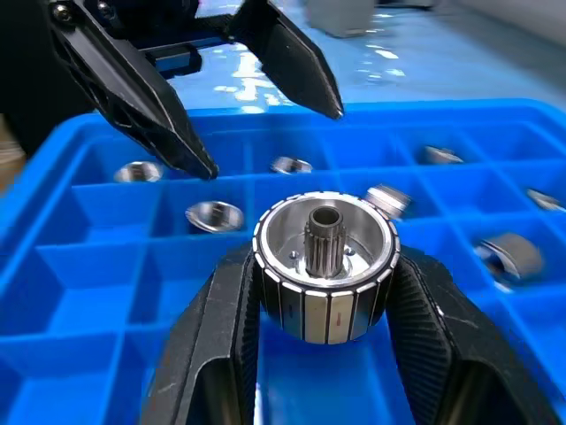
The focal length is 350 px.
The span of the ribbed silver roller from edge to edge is three centimetres.
